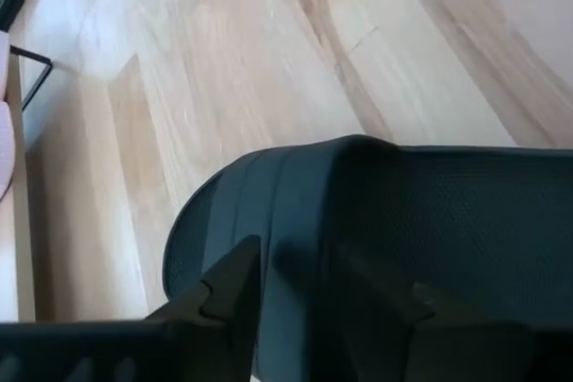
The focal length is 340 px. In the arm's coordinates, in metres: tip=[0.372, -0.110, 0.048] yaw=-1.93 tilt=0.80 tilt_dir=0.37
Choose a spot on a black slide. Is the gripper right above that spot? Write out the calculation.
Black slide: pixel (482, 216)
Spot straight below the gripper: (298, 254)
Error right in the picture ~ 0.049 m
Error up in the picture ~ 0.012 m
Picture right, in the arm's axes = (cos(yaw), sin(yaw)) = (cos(-1.93), sin(-1.93)) = (-0.352, -0.936)
Picture up, in the arm's axes = (-sin(yaw), cos(yaw)) = (0.936, -0.352)
Move = error right * picture right + error up * picture up = 0.049 * (-0.352, -0.936) + 0.012 * (0.936, -0.352) = (-0.006, -0.050) m
Target = tip + move = (0.372, -0.110) + (-0.006, -0.050) = (0.366, -0.160) m
Length of the move = sqrt((-0.006)**2 + (-0.050)**2) = 0.050 m
Lined up (within 0.02 m)? 0.050 >= 0.02, so no
